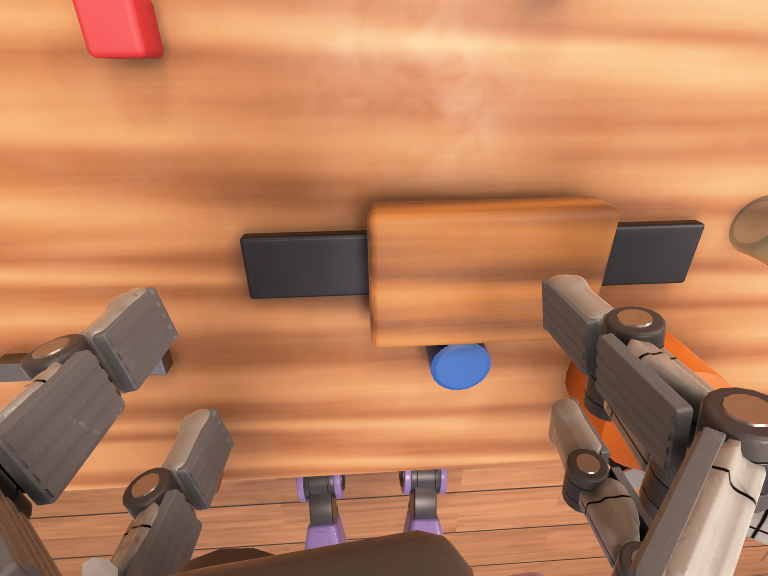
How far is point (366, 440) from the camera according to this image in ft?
1.34

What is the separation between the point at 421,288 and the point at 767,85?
0.867 feet

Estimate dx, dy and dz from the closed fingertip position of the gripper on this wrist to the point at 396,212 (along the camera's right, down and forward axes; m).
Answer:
(0.013, -0.065, 0.104)

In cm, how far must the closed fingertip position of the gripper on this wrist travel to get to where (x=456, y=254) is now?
13.1

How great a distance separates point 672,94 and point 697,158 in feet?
0.17

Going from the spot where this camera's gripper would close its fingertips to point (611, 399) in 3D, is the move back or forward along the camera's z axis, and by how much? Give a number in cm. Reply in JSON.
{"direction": "back", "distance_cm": 4.0}

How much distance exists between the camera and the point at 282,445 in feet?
1.32

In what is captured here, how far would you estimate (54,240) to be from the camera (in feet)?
0.97

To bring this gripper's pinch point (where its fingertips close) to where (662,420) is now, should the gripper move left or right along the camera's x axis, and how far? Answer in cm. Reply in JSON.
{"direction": "right", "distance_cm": 6.8}

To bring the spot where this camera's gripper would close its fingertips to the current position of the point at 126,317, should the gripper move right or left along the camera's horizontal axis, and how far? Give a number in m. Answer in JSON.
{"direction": "left", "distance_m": 0.070}

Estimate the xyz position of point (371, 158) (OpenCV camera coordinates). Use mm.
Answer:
(-8, -87, 282)

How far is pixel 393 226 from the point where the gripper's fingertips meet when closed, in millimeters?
117

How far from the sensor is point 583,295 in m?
0.13

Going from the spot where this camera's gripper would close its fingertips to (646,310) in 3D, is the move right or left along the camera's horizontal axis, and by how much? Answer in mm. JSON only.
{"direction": "right", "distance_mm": 79}

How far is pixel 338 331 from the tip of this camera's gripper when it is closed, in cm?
19.6

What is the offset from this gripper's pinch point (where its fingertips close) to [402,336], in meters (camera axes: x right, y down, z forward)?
(0.019, 0.016, 0.140)

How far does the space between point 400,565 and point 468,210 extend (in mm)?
251

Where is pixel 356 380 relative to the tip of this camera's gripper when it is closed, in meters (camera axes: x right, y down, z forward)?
(-0.019, 0.064, 0.218)

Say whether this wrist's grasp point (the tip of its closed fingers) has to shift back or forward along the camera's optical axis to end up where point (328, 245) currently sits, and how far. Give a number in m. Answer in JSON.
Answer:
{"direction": "forward", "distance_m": 0.143}

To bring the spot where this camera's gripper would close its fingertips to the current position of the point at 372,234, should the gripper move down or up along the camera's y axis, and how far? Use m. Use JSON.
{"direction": "up", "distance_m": 0.051}
